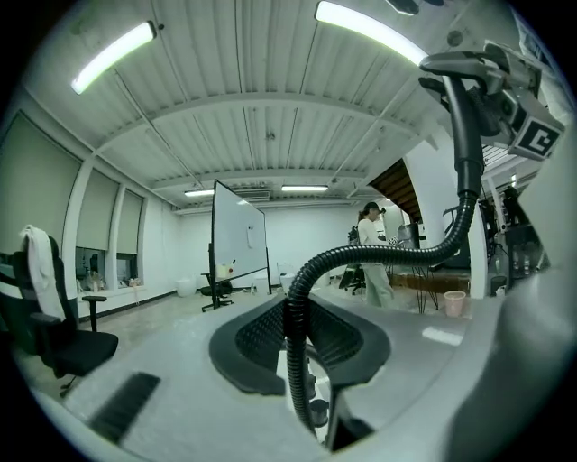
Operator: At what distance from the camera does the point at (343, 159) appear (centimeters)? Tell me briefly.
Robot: The range from the camera to the point at (343, 159) is 275.3 cm.
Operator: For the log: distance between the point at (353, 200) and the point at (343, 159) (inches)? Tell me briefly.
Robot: distance from the point at (353, 200) to the point at (343, 159) is roughly 75.6 in
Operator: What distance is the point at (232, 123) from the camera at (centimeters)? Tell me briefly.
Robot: Seen from the camera, the point at (232, 123) lies at a depth of 160.3 cm.
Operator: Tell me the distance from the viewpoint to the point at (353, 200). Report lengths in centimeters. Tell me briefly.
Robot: In this image, the depth of the point at (353, 200) is roughly 432.7 cm.
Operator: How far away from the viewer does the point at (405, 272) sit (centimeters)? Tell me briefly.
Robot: The camera is separated from the point at (405, 272) by 229.4 cm.
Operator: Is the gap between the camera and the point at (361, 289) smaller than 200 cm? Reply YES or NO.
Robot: NO
